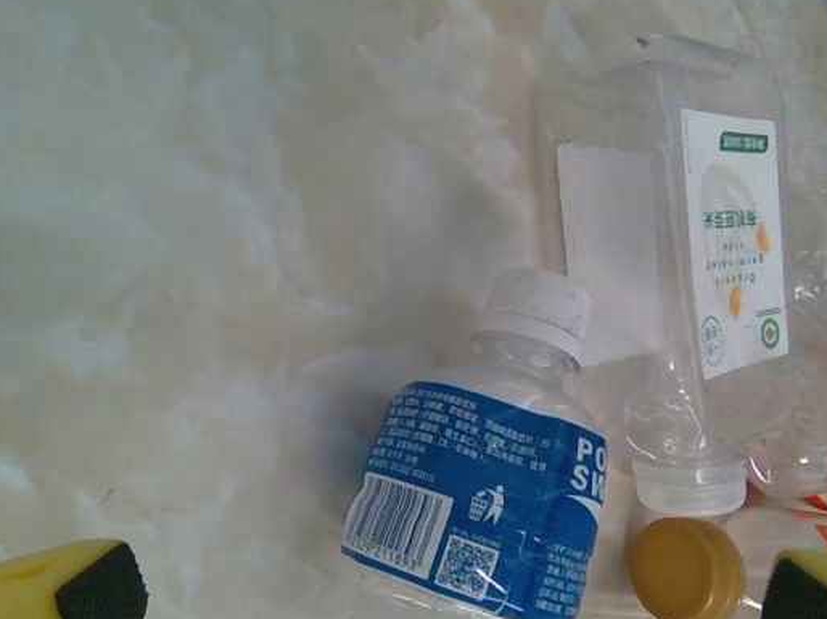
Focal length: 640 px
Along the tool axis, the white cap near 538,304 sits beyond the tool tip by 9.2 centimetres.
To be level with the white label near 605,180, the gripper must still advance 19.0 centimetres.
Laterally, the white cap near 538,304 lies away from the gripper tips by 2.4 centimetres to the right.
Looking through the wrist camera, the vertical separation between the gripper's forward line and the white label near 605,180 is 2.0 centimetres up.
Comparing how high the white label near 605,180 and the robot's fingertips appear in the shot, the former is higher.
